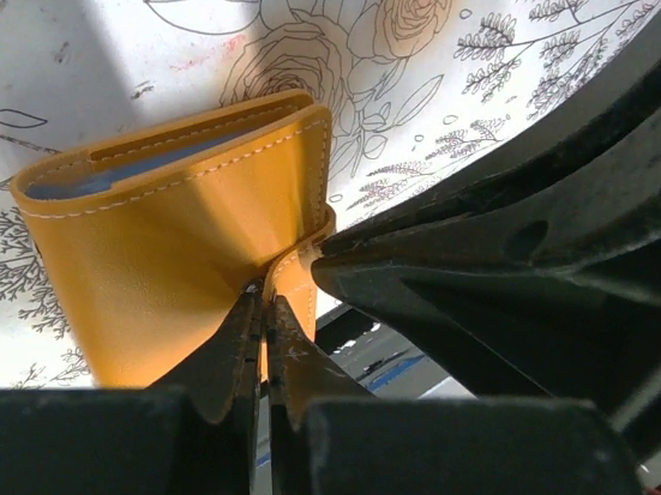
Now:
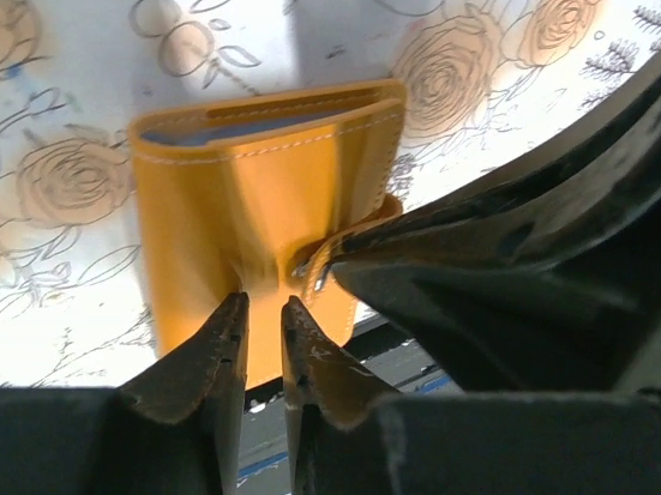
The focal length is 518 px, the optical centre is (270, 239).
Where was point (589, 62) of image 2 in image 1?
[462, 43]
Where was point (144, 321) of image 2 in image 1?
hidden
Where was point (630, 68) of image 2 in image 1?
[512, 41]
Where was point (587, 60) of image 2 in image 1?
[459, 42]
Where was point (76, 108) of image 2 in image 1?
out of view
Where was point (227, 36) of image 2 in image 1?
out of view
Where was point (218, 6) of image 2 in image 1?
out of view
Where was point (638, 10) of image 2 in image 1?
out of view
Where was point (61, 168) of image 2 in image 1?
out of view
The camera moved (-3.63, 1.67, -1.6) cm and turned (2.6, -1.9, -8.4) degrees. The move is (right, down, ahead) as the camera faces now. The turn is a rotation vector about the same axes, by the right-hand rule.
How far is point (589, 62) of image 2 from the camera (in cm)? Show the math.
Match in image 1: (462, 43)
Lens distortion: small
With the camera's turn undone = (462, 43) rotated by (-2.6, 1.9, 8.4) degrees = (504, 98)
Shift in x = 504 - 589 = -85 px
Pixels from centre = 504 - 270 = 234 px
Depth = (focal length * move right - pixels from centre * move ahead) / shift = (518 * (-3.63) - 234 * (-1.6)) / (-85) = (-1880.34 - (-374.4)) / (-85) = -1505.94 / (-85) = 17.7 cm
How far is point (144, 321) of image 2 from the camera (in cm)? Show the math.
Match in image 1: hidden, so can't triangulate
Depth ~ 17.1 cm
